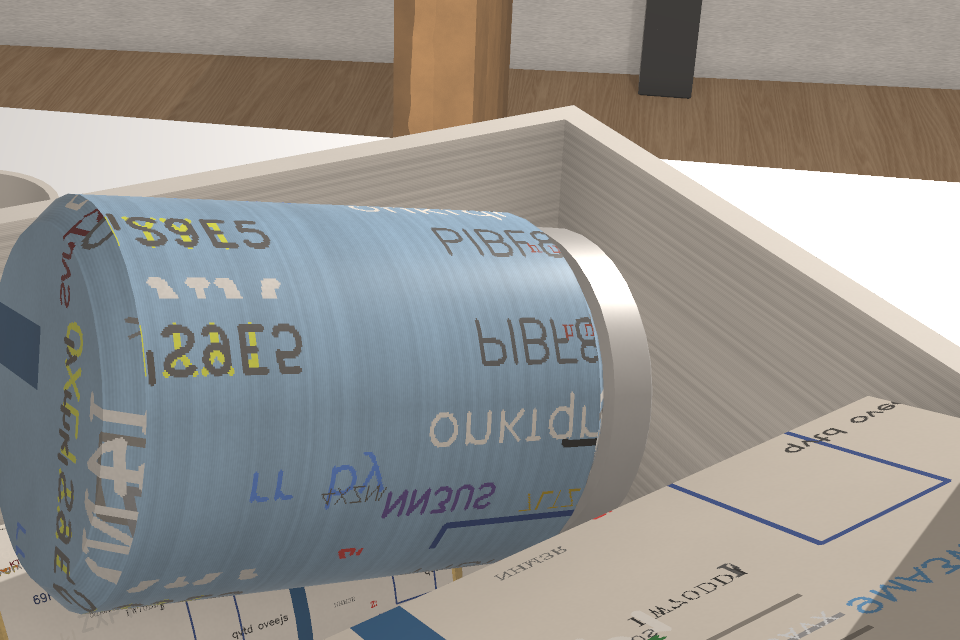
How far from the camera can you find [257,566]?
0.295m

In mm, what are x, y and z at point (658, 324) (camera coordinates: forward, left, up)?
(450, -55, -1)

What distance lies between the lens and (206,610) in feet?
1.171

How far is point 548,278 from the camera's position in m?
0.328

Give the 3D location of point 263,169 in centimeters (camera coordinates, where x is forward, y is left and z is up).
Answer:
(42.9, 6.4, 4.4)

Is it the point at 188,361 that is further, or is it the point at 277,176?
the point at 277,176

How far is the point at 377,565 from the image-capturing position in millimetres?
317

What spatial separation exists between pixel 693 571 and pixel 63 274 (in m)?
0.134

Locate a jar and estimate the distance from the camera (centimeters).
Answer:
[304,394], 28.4 centimeters

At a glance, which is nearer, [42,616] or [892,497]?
[892,497]

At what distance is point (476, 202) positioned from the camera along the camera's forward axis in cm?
46.9

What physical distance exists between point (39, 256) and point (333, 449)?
0.238 feet

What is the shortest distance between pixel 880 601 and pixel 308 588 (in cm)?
16.6

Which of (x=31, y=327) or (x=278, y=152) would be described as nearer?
(x=31, y=327)

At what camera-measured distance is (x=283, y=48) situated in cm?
292.1

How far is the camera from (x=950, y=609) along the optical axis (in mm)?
239

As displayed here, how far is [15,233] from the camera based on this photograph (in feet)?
1.296

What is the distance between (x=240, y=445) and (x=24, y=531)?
0.204ft
